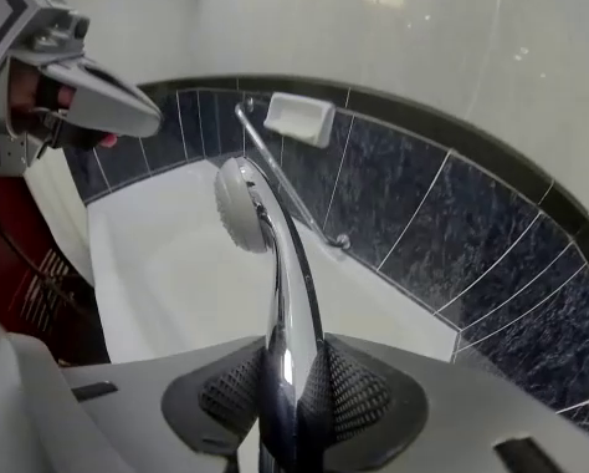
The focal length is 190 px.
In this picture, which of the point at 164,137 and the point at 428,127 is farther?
the point at 164,137

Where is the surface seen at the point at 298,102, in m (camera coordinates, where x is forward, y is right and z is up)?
(0.460, 0.011, 0.374)

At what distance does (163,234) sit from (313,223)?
0.600m

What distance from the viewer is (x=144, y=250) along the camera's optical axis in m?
0.612

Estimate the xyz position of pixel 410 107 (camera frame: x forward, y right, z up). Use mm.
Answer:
(300, 235, 263)

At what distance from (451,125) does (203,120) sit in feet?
3.630

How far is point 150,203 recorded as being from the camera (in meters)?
0.788

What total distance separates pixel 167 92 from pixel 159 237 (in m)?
0.727

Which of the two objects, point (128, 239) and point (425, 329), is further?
point (128, 239)

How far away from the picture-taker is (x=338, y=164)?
494mm

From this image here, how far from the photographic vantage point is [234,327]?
1.581 feet

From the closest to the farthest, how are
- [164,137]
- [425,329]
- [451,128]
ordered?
[451,128] → [425,329] → [164,137]

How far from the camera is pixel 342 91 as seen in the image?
0.376 m

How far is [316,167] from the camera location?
552mm

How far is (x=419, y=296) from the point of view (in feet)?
1.642

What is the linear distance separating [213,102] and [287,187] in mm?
643

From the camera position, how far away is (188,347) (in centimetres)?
42.9

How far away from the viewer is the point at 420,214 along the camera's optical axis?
0.399 m

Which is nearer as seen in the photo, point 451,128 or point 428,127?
point 451,128

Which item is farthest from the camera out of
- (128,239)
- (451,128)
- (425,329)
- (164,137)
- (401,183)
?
(164,137)

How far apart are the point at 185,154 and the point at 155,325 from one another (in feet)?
3.102

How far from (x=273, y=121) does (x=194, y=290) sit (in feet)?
1.929

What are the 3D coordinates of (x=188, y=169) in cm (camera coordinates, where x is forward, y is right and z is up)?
(99.5, -62.9, 39.3)
